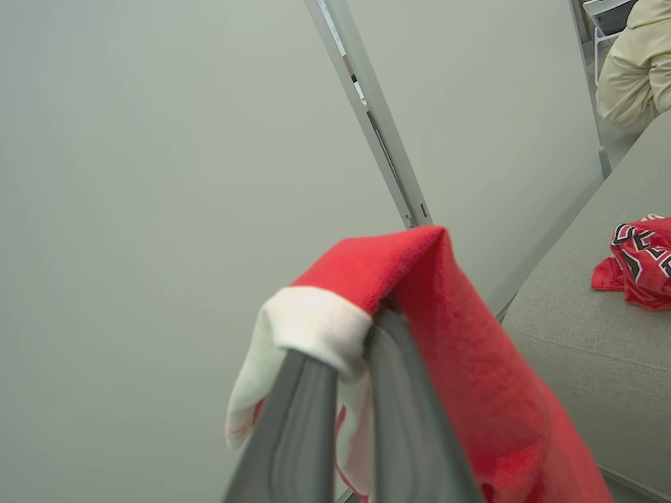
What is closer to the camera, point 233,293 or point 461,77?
point 233,293

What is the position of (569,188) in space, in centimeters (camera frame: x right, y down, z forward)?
(81.5, -21.9, 114.2)

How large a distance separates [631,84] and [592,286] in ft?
4.135

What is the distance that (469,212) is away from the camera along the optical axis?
882mm

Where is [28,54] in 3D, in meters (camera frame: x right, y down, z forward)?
(-0.368, -0.237, 0.399)

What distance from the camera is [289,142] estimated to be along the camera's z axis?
1.957 feet

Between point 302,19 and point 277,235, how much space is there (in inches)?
14.38

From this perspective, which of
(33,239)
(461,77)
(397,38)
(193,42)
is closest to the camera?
(33,239)

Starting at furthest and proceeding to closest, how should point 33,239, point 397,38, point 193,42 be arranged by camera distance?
1. point 397,38
2. point 193,42
3. point 33,239

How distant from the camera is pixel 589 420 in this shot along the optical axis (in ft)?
1.532

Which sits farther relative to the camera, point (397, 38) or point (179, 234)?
point (397, 38)

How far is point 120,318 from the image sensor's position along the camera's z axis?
0.486 meters

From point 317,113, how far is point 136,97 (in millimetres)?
287

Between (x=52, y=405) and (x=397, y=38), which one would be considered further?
(x=397, y=38)

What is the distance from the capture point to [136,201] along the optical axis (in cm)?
47.8

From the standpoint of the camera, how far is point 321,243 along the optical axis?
0.655 metres

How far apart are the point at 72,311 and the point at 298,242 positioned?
1.175 feet

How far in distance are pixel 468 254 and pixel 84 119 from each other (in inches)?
33.02

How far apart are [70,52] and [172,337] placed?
0.407m

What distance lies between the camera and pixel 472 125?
84.4 centimetres

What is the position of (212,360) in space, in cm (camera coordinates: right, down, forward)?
(-20.8, 18.6, 57.1)

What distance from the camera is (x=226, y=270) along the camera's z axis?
1.855 feet

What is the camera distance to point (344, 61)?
0.628m
